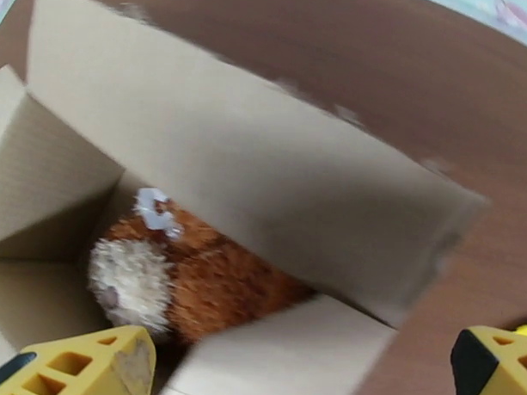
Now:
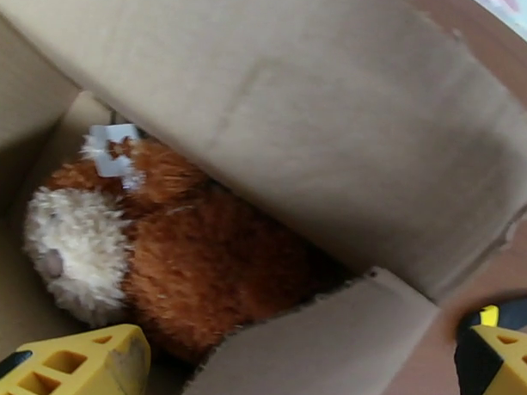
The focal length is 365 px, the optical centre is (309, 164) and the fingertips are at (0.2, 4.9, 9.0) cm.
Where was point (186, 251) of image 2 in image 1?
[214, 286]
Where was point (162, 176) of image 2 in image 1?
[197, 228]
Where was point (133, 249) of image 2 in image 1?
[174, 286]
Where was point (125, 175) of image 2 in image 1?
[168, 228]
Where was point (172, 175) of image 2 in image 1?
[203, 226]
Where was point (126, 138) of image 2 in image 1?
[169, 199]
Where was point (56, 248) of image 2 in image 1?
[112, 285]
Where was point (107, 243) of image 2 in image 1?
[152, 281]
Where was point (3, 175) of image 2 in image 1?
[70, 228]
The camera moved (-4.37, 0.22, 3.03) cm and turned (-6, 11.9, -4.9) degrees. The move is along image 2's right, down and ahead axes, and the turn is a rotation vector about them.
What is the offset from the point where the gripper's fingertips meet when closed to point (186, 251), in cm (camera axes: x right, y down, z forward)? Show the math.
Same point in image 1: (214, 286)
Lens distortion: small
Without the rotation = (214, 286) rotated by (6, -11.9, 4.9) degrees = (122, 241)
Parallax in x = 122 − 186 = -64 px
Pixels from centre = 122 − 309 = -187 px
Depth = (focal length × move right − pixels from centre × move ahead) / parallax = (365 × (-4.37) − (-187) × 3.03) / (-64) = (-1595.05 − (-566.61)) / (-64) = -1028.44 / (-64) = 16.1 cm
Right of the camera ≈ -5.8 cm
Down from the camera ≈ 4.1 cm
Offset = (right, down, depth) − fingertips = (-5.8, 4.1, 16.1) − (0.2, 4.9, 9.0) = (-6.0, -0.8, 7.1) cm
Between the fingers? no
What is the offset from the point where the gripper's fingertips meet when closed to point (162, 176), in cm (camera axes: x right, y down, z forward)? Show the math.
Same point in image 1: (197, 228)
Lens distortion: small
Without the rotation = (197, 228) rotated by (6, -11.9, 4.9) degrees = (105, 179)
Parallax in x = 105 − 162 = -57 px
Pixels from centre = 105 − 309 = -204 px
Depth = (focal length × move right − pixels from centre × move ahead) / parallax = (365 × (-4.37) − (-204) × 3.03) / (-57) = (-1595.05 − (-618.12)) / (-57) = -976.93 / (-57) = 17.1 cm
Right of the camera ≈ -7.4 cm
Down from the camera ≈ 0.6 cm
Offset = (right, down, depth) − fingertips = (-7.4, 0.6, 17.1) − (0.2, 4.9, 9.0) = (-7.6, -4.3, 8.1) cm
Between the fingers? no
